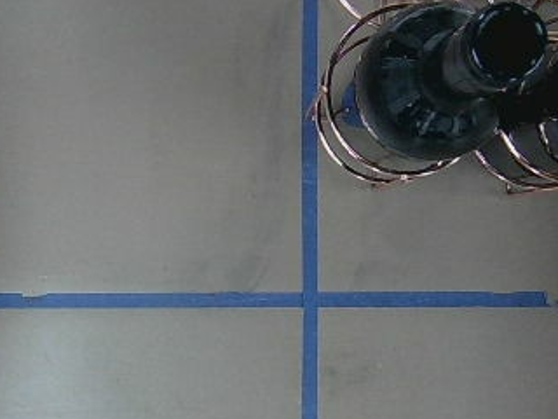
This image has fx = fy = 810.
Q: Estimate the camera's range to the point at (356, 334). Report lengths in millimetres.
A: 526 mm
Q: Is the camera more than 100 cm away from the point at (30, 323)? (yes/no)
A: No
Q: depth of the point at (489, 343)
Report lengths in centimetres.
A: 52.8 cm
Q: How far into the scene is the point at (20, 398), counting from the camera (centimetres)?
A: 51.8 cm
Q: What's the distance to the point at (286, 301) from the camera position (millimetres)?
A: 526 mm
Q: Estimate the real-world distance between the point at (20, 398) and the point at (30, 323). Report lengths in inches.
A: 2.0 in
